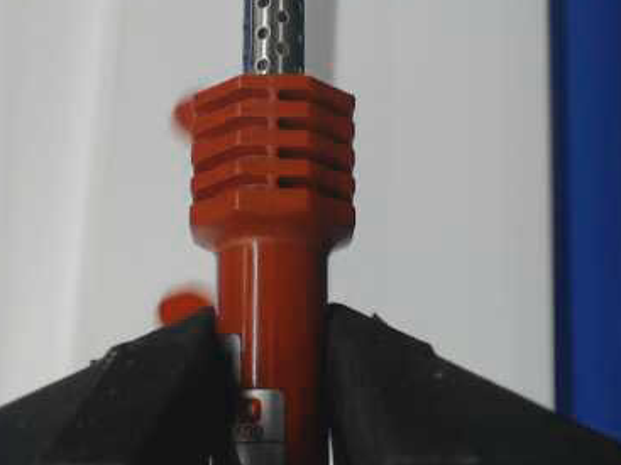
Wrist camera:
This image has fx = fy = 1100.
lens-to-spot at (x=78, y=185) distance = 13 inches
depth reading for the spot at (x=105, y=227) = 13 inches
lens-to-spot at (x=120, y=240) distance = 13 inches
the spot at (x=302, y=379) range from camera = 6 inches
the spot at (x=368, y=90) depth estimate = 14 inches
